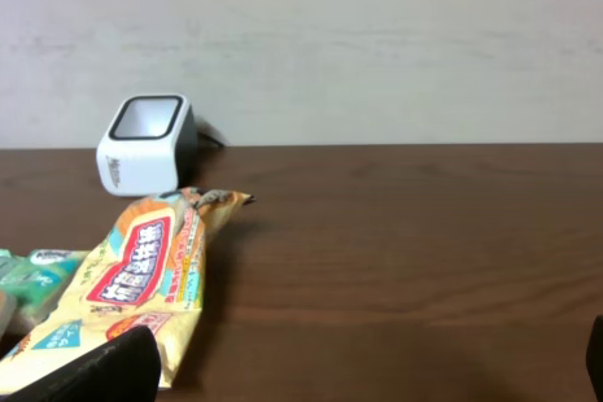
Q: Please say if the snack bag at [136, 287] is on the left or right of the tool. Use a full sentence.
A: The snack bag at [136, 287] is positioned to the gripper's left.
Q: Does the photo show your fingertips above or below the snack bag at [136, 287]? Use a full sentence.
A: In the photo, the fingertips are below the snack bag at [136, 287].
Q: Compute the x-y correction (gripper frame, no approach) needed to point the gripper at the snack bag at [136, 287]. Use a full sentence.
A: The alignment correction needed for the snack bag at [136, 287] in the tool frame is 168 mm left and 109 mm down.
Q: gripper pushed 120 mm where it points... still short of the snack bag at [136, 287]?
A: Yes.
